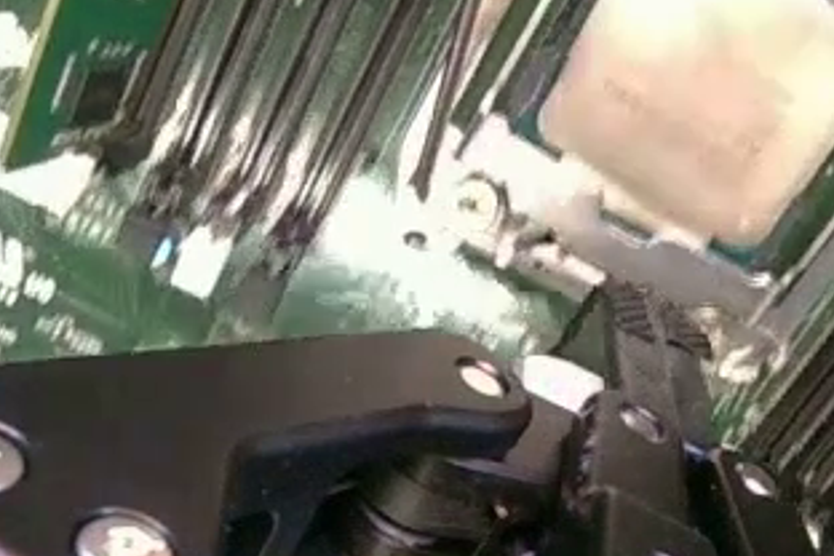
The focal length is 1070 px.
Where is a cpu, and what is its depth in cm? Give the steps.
Pixel: (720, 60)
Edges: (597, 0), (829, 149)
Size in the image = √((829 - 597)² + (149 - 0)²) = 276 px
True size ≈ 4.3 cm
Distance = focal length · true size / size in the image = 1070 · 4.3 / 276 = 16.7 cm
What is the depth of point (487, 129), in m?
0.170
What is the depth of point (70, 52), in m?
0.143
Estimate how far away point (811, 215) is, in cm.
17.8
